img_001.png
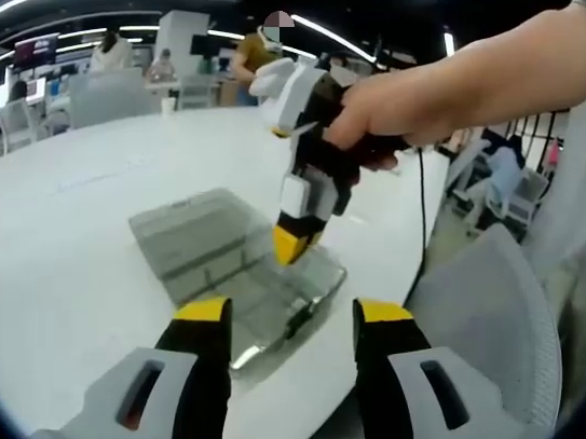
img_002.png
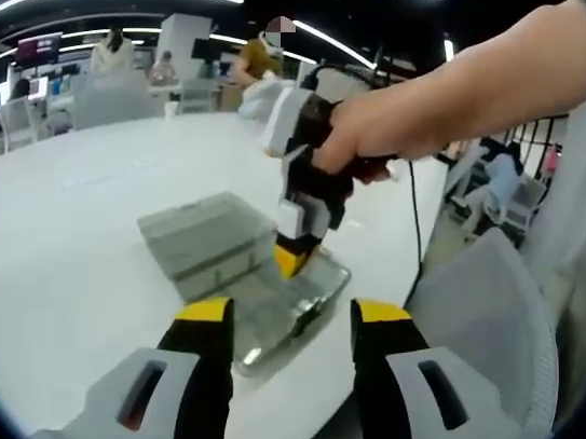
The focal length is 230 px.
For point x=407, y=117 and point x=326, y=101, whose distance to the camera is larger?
point x=326, y=101
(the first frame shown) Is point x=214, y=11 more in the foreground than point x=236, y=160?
nope
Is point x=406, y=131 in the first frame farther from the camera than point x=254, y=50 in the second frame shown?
nope
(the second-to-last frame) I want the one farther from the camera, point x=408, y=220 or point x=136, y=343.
point x=408, y=220
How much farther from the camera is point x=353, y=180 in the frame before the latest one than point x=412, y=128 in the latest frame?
7.7 cm
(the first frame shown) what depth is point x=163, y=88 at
approx. 224.0 cm
